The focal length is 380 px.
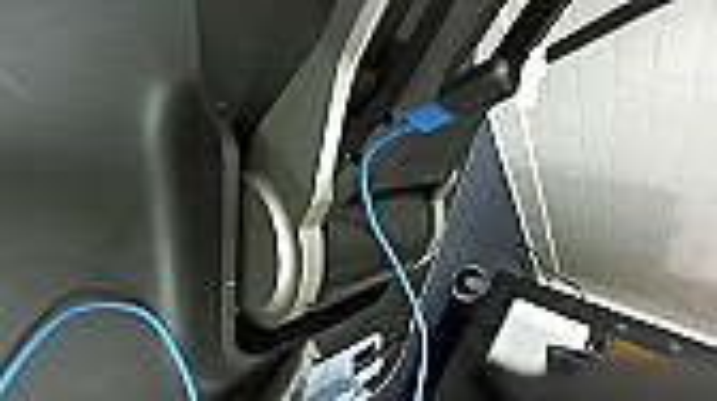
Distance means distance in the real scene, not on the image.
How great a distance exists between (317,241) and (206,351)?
13.4 cm

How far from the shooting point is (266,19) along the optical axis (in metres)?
0.34

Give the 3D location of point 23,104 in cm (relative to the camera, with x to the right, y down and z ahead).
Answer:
(-17.9, -5.8, 20.6)

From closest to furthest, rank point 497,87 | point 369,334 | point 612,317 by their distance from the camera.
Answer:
point 497,87 → point 369,334 → point 612,317

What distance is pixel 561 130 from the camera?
3.599 feet

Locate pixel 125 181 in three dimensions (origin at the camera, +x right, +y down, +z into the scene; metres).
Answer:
(-0.146, -0.019, 0.245)

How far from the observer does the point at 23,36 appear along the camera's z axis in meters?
0.20

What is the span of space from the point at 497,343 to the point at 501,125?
2.198 feet

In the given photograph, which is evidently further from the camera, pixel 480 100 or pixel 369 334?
pixel 369 334

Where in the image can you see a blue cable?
[386,241]

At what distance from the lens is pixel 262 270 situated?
0.26 meters

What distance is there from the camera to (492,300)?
1195 millimetres

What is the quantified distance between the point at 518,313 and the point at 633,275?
763mm

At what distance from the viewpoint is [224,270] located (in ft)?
0.87

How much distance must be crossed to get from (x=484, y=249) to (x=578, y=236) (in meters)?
0.40

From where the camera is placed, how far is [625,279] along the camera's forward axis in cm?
160.6

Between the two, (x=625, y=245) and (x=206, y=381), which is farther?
(x=625, y=245)

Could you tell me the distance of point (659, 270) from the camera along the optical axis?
143.4 cm
